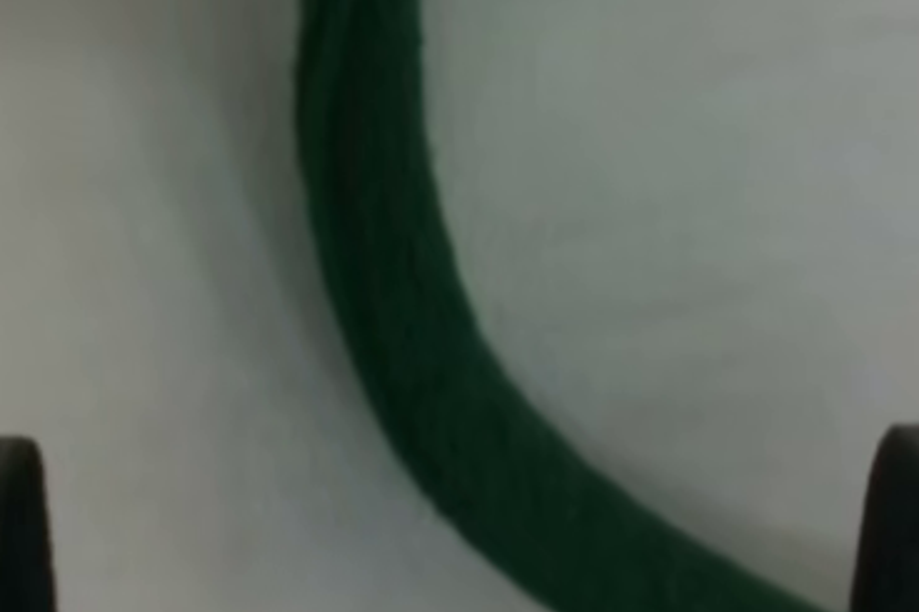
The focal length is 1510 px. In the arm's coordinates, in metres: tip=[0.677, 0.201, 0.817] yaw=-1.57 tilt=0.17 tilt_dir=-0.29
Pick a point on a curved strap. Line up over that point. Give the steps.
Curved strap: pixel (405, 288)
Where the gripper would land: (414, 287)
Gap right in the picture ~ -0.001 m
Gap up in the picture ~ 0.000 m
Picture right, in the arm's axes = (cos(yaw), sin(yaw)) = (cos(-1.57), sin(-1.57)) = (0.001, -1.000)
Picture up, in the arm's axes = (-sin(yaw), cos(yaw)) = (1.000, 0.001)
Move = gap right * picture right + gap up * picture up = -0.001 * (0.001, -1.000) + 0.000 * (1.000, 0.001) = (0.000, 0.001) m
New position = tip + move = (0.677, 0.201) + (0.000, 0.001) = (0.677, 0.202) m
Distance to move = sqrt(0.000**2 + 0.001**2) = 0.001 m
Lined up already (within 0.02 m)? 0.001 < 0.02, so yes
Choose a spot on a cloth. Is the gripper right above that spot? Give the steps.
Cloth: pixel (365, 128)
Where the gripper would land: (414, 287)
Gap right in the picture ~ -0.006 m
Gap up in the picture ~ 0.021 m
Picture right, in the arm's axes = (cos(yaw), sin(yaw)) = (cos(-1.57), sin(-1.57)) = (0.001, -1.000)
Picture up, in the arm's axes = (-sin(yaw), cos(yaw)) = (1.000, 0.001)
Move = gap right * picture right + gap up * picture up = -0.006 * (0.001, -1.000) + 0.021 * (1.000, 0.001) = (0.021, 0.006) m
New position = tip + move = (0.677, 0.201) + (0.021, 0.006) = (0.698, 0.207) m
Distance to move = sqrt(0.021**2 + 0.006**2) = 0.022 m
Lined up (within 0.02 m)? 0.022 >= 0.02, so no
